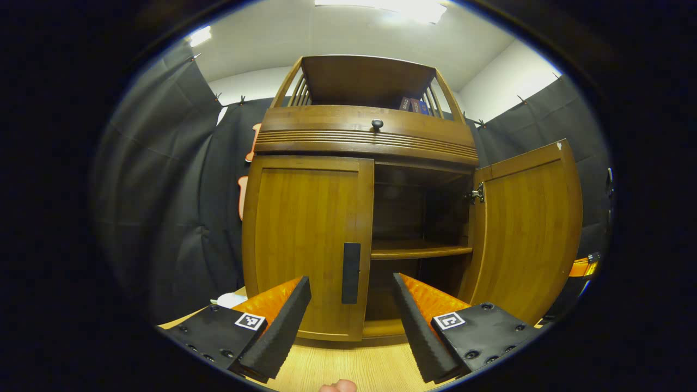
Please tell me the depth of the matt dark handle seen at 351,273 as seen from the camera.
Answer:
11.4 inches.
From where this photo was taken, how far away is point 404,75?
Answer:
21.5 inches.
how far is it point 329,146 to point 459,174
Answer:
12.9 inches.
